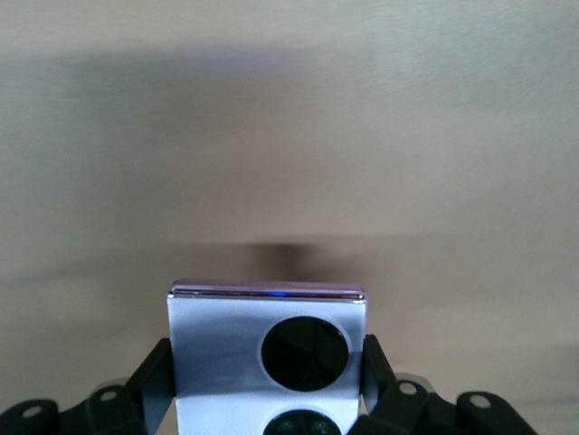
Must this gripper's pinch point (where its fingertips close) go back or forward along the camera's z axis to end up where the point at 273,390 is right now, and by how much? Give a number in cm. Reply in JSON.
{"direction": "back", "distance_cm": 3.4}

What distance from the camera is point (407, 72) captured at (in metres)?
0.14

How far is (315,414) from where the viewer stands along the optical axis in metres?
0.13

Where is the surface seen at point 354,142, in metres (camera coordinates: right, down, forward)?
(0.028, -0.034, 0.155)

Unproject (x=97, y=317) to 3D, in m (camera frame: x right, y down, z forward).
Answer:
(-0.106, 0.053, 0.189)

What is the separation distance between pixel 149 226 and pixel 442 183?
141 mm

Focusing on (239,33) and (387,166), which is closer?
(239,33)

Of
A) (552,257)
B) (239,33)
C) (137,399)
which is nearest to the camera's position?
(137,399)

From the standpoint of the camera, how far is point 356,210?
16.8cm

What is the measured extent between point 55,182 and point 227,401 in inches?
4.84

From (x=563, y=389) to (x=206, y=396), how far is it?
0.23 m

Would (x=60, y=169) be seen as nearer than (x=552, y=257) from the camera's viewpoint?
Yes

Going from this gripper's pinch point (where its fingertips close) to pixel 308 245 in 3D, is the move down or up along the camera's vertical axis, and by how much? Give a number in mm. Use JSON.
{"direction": "up", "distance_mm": 47}

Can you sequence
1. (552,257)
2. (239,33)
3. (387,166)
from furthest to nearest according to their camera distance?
(552,257), (387,166), (239,33)

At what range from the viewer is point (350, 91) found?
14.7cm

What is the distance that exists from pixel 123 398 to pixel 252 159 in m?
0.10

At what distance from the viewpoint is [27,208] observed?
0.16 m

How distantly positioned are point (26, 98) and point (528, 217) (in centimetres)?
23.5

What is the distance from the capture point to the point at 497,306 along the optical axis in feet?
0.63

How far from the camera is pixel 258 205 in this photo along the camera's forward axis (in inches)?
6.53

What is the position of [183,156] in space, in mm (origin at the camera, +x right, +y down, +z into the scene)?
(-48, -28, 156)

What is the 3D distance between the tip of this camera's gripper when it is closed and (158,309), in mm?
66

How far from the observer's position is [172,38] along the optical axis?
0.451ft

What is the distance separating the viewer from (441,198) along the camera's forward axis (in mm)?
167

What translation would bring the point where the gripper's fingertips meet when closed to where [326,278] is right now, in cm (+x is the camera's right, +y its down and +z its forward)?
(2.9, -2.9, 1.9)

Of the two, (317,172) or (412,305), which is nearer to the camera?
(317,172)

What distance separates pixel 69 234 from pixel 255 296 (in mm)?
107
